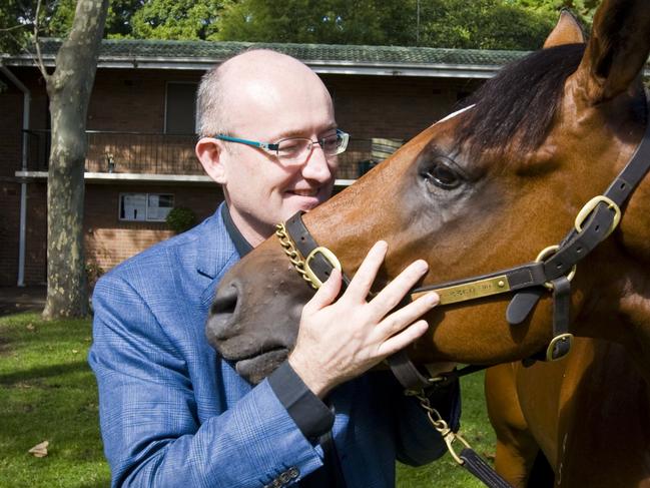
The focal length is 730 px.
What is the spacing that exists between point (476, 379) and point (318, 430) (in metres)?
7.12

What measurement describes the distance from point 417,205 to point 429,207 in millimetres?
30

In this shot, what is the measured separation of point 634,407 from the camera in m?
2.21

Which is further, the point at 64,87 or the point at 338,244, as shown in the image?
the point at 64,87

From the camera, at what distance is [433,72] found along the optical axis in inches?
715

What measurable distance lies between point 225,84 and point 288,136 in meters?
0.27

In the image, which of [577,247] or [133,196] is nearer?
[577,247]

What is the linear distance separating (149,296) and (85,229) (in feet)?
59.6

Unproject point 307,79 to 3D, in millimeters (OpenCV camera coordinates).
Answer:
(-53, -513, 2281)

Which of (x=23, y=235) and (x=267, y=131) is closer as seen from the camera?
(x=267, y=131)

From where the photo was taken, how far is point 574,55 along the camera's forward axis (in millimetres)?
1830

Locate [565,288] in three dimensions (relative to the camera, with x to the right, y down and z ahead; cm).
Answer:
(58, 11, 176)

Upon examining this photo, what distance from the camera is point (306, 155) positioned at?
2.22m

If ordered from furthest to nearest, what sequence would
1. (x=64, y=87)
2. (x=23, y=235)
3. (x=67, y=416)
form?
(x=23, y=235) → (x=64, y=87) → (x=67, y=416)

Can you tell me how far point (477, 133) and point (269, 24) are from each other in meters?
29.7

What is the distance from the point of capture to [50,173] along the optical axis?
1162 centimetres

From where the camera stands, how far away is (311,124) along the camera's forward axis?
7.36 ft

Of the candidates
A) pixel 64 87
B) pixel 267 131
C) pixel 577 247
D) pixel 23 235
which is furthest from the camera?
pixel 23 235

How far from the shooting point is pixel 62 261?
11.7m

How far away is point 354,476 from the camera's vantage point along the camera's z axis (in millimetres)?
2141

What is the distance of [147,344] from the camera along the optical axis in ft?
6.64

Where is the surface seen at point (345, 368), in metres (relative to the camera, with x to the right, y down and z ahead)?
(0.05, 0.29, 1.73)

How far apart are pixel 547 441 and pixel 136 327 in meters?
2.13
